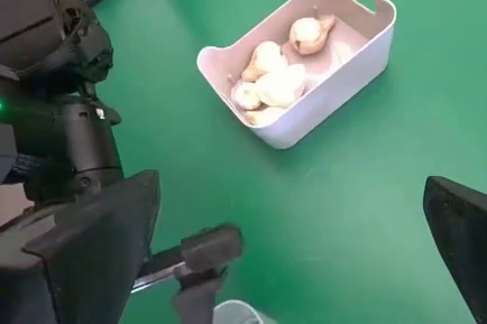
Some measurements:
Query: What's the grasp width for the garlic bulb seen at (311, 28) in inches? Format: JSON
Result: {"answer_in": 1.8}
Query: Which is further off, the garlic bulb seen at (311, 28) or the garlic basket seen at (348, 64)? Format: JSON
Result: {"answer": "garlic bulb"}
